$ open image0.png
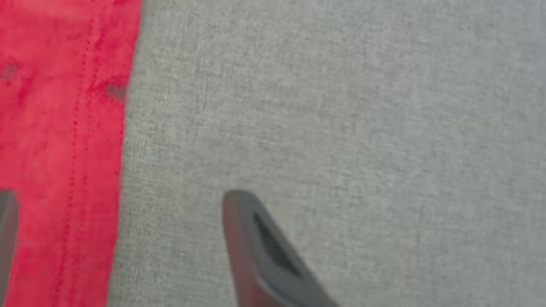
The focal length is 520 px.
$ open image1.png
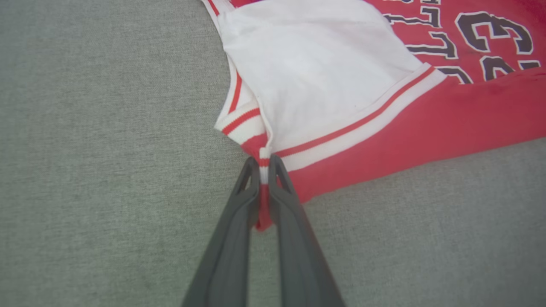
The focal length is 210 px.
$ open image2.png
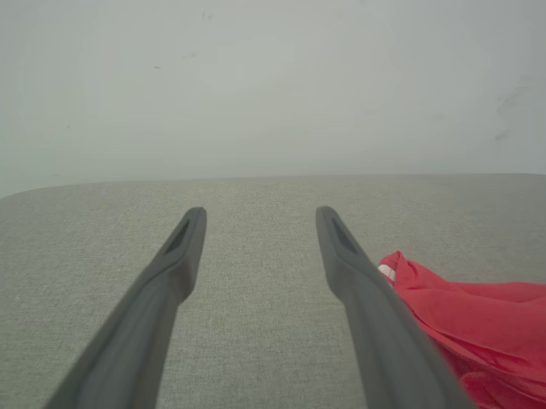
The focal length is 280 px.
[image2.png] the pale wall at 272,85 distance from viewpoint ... 58.9 cm
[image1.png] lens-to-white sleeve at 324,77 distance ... 14.6 cm
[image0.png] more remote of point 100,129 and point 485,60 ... point 485,60
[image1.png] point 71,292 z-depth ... 11.6 cm
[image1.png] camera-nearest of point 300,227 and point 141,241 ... point 300,227
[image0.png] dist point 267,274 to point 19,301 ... 10.7 cm
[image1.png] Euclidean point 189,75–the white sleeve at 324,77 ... 9.9 cm
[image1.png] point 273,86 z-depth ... 13.7 cm
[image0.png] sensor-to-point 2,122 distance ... 16.0 cm
